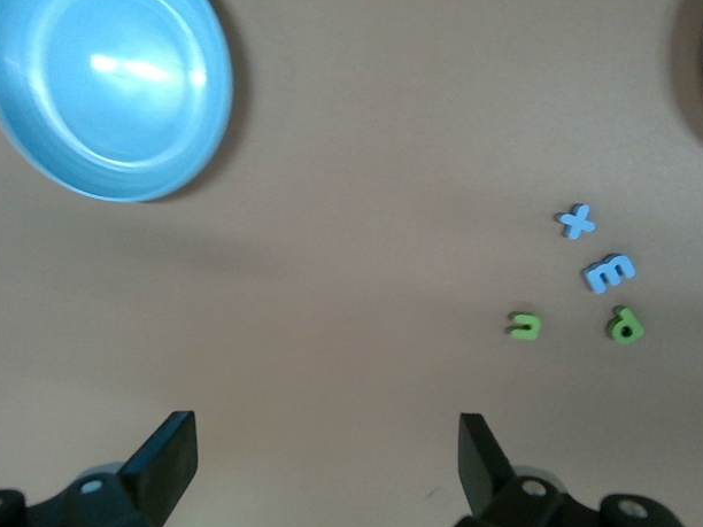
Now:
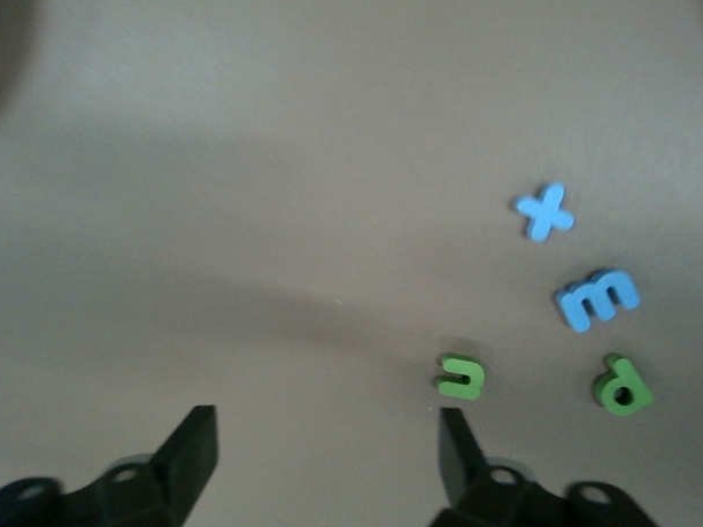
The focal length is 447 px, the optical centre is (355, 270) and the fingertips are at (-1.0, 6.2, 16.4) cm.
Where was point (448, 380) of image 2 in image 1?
[517, 328]
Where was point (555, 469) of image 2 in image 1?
[583, 381]
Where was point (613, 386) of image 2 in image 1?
[620, 325]
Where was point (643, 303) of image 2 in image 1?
[638, 274]
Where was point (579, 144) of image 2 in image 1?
[597, 178]
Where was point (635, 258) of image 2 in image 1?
[632, 246]
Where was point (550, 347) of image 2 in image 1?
[580, 303]
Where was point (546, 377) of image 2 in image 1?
[577, 322]
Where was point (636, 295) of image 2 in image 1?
[633, 269]
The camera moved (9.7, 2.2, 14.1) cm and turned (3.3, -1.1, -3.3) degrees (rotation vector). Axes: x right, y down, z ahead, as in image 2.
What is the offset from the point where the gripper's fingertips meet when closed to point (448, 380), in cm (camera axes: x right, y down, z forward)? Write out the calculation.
In image 1: (517, 328)
Lens distortion: small
Without the rotation = (517, 328) rotated by (-3.3, 1.1, 3.3) degrees = (524, 365)
Parallax in x = 524 - 448 = 76 px
Pixels from centre = 524 - 355 = 169 px
Depth = (focal length * move right - pixels from centre * move ahead) / parallax = (447 * 9.7 - 169 * 14.1) / 76 = (4335.9 - 2382.9) / 76 = 1953 / 76 = 25.7 cm
Right of the camera = (x - centre x) * depth / focal length = (448 - 355) * 25.7 / 447 = 5.3 cm
Down from the camera = (y - centre y) * depth / focal length = (380 - 270) * 25.7 / 447 = 6.3 cm
From the fingertips = (right, down, depth) - fingertips = (5.3, 6.3, 25.7) - (-1.0, 6.2, 16.4) = (6.3, 0.1, 9.3) cm
Between the fingers? no
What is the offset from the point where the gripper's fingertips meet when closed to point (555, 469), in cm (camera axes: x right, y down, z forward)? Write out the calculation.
In image 1: (583, 381)
Lens distortion: small
Without the rotation = (583, 381) rotated by (-3.3, 1.1, 3.3) degrees = (590, 424)
Parallax in y = 424 - 469 = -45 px
Pixels from centre = 424 - 270 = 154 px
Depth = (focal length * move down - pixels from centre * move ahead) / parallax = (447 * 2.2 - 154 * 14.1) / (-45) = (983.4 - 2171.4) / (-45) = -1188 / (-45) = 26.4 cm
Right of the camera: about 12.0 cm
Down from the camera: about 11.9 cm
From the fingertips = (right, down, depth) - fingertips = (12.0, 11.9, 26.4) - (-1.0, 6.2, 16.4) = (13.0, 5.7, 10.0) cm
Between the fingers? no
